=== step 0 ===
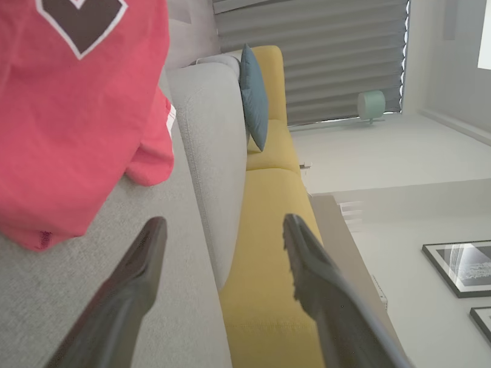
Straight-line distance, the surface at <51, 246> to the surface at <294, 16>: 3.8 metres.
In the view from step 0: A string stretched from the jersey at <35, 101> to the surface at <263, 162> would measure 1.7 metres.
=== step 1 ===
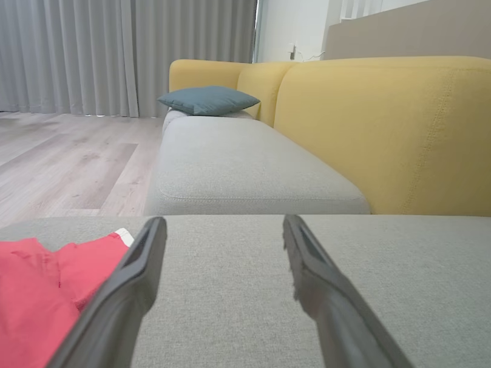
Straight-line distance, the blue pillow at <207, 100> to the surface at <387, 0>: 1.1 metres.
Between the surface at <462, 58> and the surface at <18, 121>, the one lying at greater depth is the surface at <18, 121>.
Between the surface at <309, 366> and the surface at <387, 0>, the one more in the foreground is the surface at <309, 366>.
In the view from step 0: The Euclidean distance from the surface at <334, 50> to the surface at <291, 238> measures 3.9 metres.
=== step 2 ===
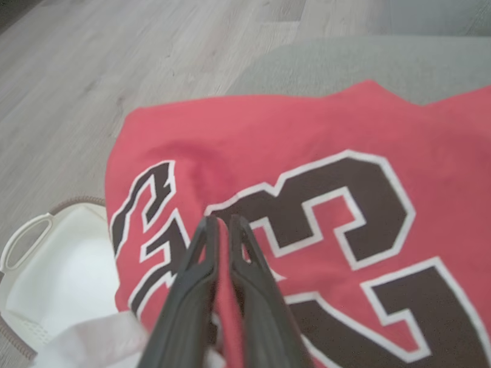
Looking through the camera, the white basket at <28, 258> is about 0.5 metres away.
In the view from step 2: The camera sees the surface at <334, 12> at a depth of 1.1 metres.
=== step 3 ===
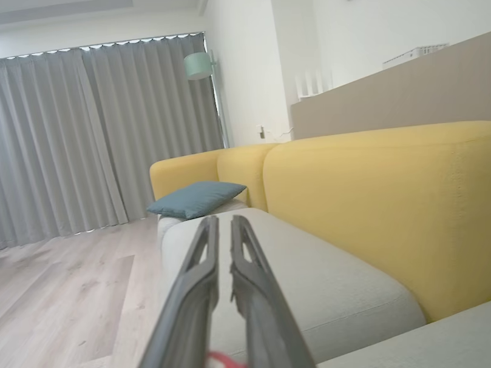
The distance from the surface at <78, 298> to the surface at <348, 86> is 1.8 metres.
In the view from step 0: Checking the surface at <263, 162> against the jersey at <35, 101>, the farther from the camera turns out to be the surface at <263, 162>.
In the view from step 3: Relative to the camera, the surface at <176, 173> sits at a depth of 2.8 metres.
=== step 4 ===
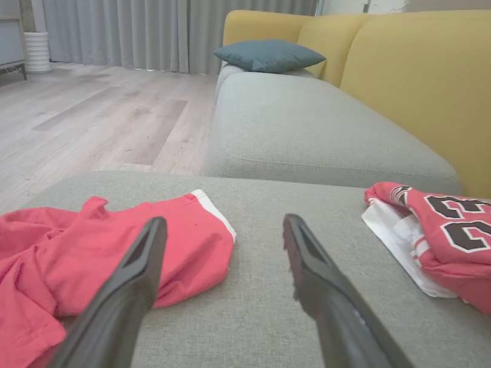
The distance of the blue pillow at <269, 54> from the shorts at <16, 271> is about 1.6 metres.
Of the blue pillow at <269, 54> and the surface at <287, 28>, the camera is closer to the blue pillow at <269, 54>.
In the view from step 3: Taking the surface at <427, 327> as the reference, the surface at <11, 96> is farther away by 2.6 metres.
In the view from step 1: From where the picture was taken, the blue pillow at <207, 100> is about 1.7 metres away.
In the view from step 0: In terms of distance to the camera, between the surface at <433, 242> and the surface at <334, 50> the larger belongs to the surface at <334, 50>.
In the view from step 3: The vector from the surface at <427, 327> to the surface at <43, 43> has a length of 4.1 metres.
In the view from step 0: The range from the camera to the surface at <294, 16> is 3.4 metres.
